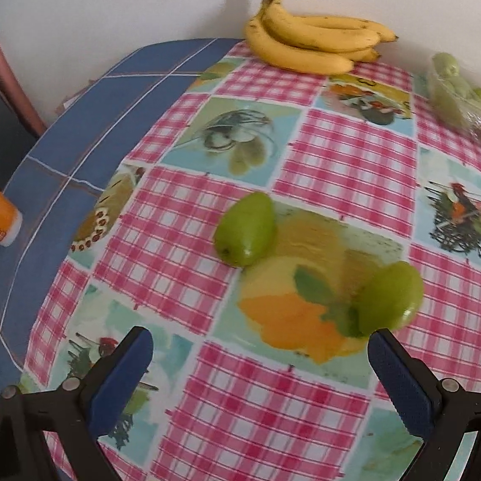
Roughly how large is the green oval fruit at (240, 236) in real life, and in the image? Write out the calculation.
True span ≈ 5.2 cm
Edges: (220, 258), (272, 205)
Apparent span = √((272 - 220)² + (258 - 205)²) = 74 px
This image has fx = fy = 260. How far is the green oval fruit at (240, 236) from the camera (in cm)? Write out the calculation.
Distance from the camera = focal length × true span / apparent span = 260 × 5.2 / 74 = 18.3 cm
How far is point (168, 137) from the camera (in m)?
0.256
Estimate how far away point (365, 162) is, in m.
0.219
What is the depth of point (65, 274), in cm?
20.2
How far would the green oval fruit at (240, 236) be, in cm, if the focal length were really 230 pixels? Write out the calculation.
Distance from the camera = focal length × true span / apparent span = 230 × 5.2 / 74 = 16.2 cm
